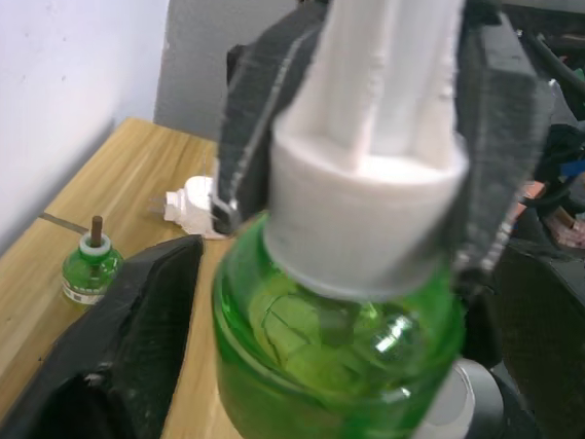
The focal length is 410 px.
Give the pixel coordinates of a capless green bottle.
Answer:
(89,267)

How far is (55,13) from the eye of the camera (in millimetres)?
335

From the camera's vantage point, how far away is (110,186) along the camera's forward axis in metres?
0.44

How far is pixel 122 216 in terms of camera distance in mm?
415

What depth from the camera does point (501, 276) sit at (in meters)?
0.08

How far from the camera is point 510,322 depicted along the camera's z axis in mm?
82

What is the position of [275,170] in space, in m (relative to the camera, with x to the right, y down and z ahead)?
(-0.003, -0.008, 0.062)

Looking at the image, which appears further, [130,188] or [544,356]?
[130,188]

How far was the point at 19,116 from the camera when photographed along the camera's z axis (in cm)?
33.0

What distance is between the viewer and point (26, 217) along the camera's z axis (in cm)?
38.3

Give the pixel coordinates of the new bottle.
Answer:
[335, 362]

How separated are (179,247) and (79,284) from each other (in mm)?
277

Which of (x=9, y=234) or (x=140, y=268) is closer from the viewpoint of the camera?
(x=140, y=268)

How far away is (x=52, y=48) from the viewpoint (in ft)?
1.14

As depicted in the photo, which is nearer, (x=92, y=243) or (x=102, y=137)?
(x=92, y=243)

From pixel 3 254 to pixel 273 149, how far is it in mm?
396

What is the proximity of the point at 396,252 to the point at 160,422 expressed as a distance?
2.04 inches

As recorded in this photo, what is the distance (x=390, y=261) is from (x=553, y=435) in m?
0.04

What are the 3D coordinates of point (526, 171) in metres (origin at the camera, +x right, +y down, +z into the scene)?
(0.040, -0.008, 0.067)
